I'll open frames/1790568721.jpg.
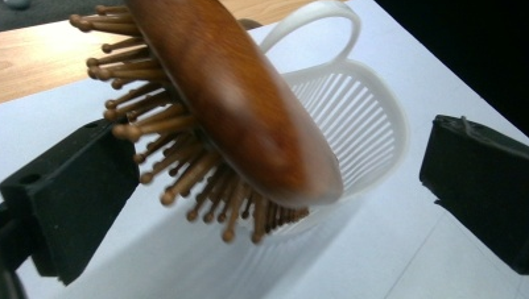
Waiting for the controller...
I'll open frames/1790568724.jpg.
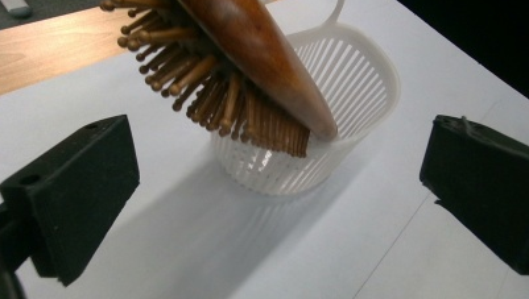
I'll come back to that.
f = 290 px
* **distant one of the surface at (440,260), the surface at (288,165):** The surface at (440,260)
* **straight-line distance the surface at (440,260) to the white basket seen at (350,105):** 15.8 centimetres
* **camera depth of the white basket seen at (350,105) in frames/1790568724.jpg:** 24.8 centimetres
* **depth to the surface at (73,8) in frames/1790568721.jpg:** 103.8 centimetres
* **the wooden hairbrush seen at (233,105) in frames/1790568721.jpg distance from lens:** 4.9 centimetres
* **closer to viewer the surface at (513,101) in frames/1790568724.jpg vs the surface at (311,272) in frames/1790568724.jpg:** The surface at (311,272) in frames/1790568724.jpg
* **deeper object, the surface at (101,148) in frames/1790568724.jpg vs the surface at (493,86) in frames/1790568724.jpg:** The surface at (493,86) in frames/1790568724.jpg
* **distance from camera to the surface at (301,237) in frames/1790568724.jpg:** 23.0 centimetres
